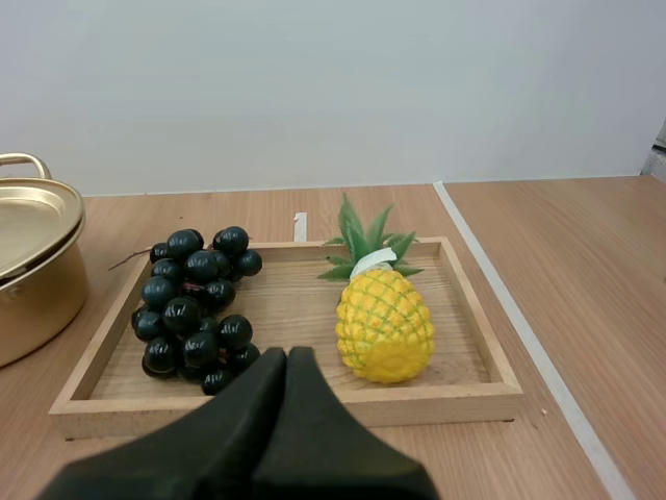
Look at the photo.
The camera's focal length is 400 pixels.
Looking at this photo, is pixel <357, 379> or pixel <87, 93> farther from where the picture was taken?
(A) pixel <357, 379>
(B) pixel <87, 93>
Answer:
B
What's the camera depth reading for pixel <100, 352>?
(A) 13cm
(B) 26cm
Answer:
B
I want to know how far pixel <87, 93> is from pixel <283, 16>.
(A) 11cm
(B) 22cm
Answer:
B
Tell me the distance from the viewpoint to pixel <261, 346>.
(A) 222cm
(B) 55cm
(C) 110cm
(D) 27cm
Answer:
D
